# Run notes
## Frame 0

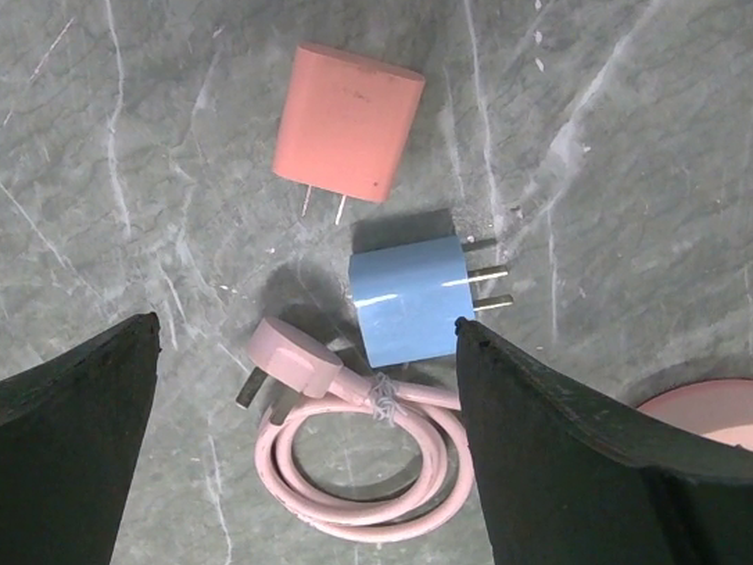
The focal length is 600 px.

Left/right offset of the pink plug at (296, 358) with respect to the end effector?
7 millimeters to the left
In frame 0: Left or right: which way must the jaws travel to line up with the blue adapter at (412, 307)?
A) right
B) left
A
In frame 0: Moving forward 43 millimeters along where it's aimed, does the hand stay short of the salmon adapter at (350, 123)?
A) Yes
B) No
A
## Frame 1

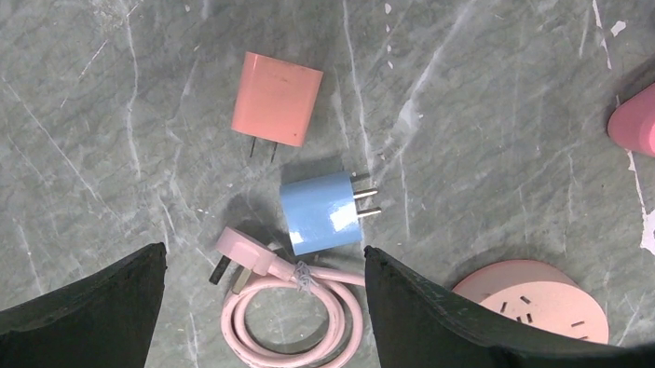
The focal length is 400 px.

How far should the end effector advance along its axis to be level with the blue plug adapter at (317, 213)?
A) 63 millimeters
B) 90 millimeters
A
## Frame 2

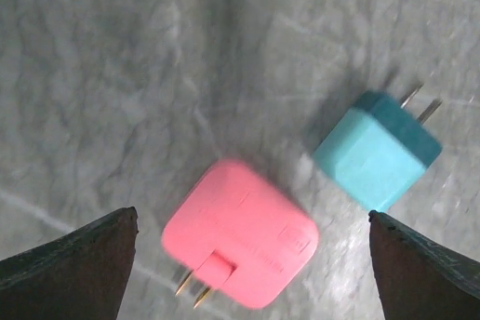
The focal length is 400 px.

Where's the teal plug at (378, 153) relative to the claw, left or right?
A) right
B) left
A
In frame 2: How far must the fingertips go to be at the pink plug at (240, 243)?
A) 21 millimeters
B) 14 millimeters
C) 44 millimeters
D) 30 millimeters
C
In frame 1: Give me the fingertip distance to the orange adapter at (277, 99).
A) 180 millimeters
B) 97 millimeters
B
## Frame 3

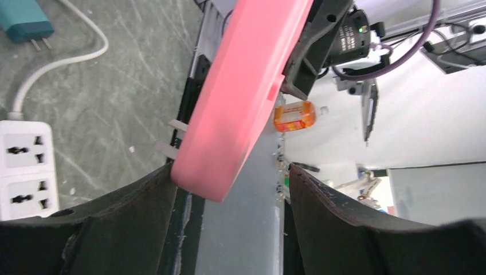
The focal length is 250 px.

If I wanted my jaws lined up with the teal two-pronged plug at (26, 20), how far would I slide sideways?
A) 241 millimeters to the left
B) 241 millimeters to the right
A
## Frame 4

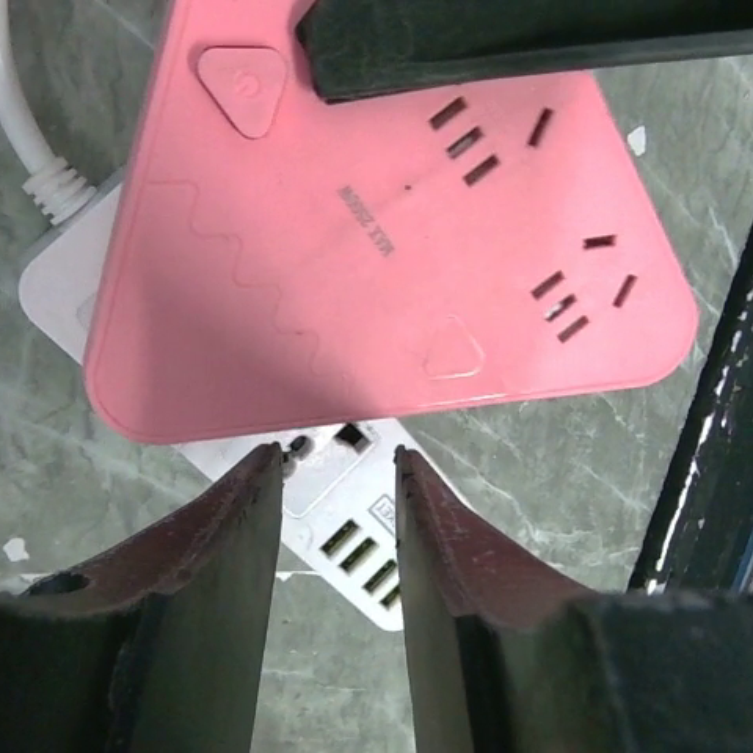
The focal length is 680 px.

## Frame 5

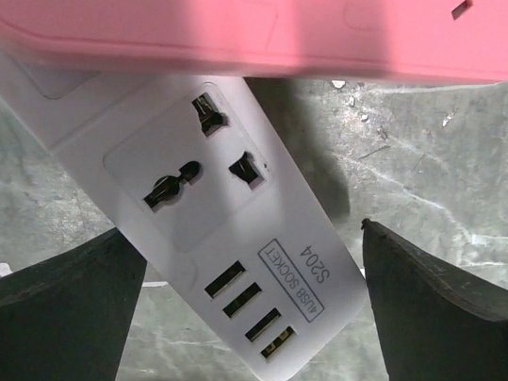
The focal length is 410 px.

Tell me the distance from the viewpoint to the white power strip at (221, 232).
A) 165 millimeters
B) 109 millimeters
B
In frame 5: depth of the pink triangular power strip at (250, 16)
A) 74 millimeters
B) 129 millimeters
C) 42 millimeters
A
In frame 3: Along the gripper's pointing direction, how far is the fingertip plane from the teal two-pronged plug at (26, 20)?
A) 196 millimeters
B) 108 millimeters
A
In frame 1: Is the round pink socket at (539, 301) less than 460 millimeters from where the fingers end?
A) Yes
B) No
A
